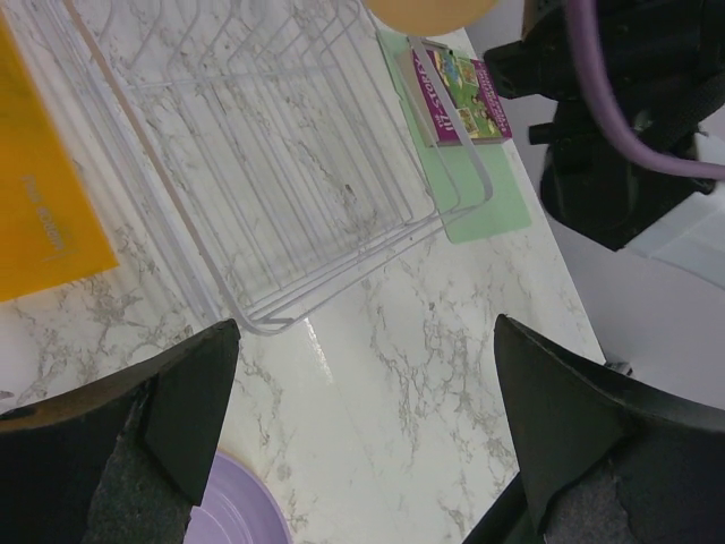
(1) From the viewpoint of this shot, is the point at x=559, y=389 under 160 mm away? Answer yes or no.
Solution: Yes.
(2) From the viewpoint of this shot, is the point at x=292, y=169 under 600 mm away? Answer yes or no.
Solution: Yes.
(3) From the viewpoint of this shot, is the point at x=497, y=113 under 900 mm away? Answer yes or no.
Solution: Yes.
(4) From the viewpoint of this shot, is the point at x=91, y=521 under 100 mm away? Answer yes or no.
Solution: Yes.
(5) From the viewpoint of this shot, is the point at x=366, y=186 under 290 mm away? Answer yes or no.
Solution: No.
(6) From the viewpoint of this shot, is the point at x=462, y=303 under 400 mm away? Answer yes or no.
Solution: No.
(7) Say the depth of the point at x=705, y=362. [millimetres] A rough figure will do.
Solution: 714 mm.
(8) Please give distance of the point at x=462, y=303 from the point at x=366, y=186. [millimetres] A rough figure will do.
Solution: 187 mm.
